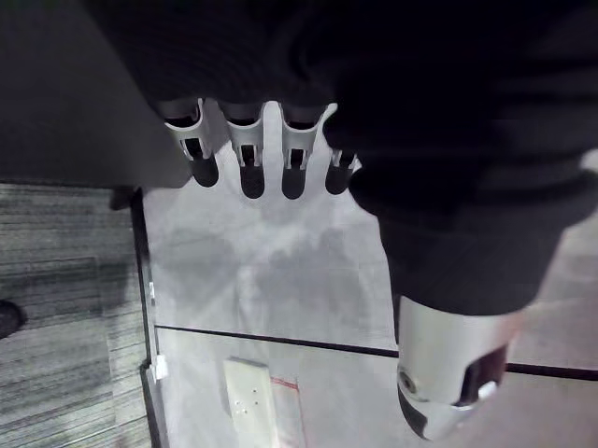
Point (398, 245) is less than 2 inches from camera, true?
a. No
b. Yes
a. No
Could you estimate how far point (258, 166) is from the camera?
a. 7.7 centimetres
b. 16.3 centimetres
b. 16.3 centimetres
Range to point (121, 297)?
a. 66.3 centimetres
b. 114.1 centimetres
a. 66.3 centimetres
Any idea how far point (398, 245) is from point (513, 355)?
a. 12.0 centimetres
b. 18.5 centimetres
a. 12.0 centimetres
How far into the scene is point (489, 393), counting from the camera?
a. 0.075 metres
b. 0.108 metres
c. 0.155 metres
a. 0.075 metres
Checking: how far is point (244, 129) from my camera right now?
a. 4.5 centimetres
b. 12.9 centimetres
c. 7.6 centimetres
b. 12.9 centimetres
